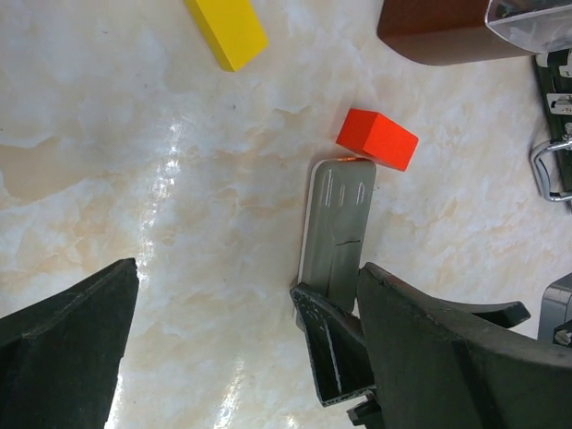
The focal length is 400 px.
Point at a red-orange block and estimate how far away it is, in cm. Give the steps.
Position in the image: (374, 137)
Opposite edges: (369, 158), (387, 118)
Size in the image = √((387 − 369)² + (158 − 118)²) = 44 px
Physical size ≈ 2.8 cm
Distance = focal length × physical size ÷ size in the image = 400 × 2.8 ÷ 44 = 25.5 cm
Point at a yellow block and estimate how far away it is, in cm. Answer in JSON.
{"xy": [224, 17], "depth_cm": 19.0}
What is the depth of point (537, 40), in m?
0.23
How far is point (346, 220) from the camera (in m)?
0.28
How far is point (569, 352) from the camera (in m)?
0.07
